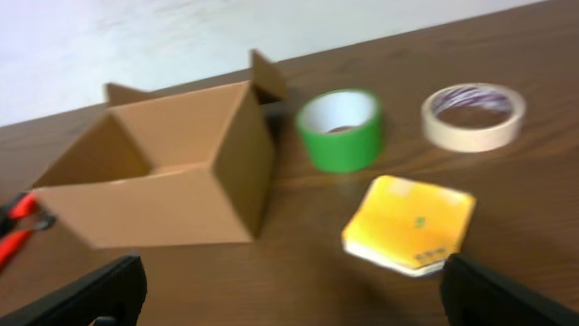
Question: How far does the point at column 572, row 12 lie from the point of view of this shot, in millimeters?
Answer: 458 mm.

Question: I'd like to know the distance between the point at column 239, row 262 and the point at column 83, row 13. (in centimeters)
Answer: 57.7 cm.

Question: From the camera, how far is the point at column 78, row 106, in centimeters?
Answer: 71.9 cm.

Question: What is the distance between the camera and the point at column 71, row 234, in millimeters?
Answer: 380 mm.

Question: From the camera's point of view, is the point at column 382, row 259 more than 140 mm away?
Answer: Yes.

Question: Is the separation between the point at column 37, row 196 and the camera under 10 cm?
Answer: No.

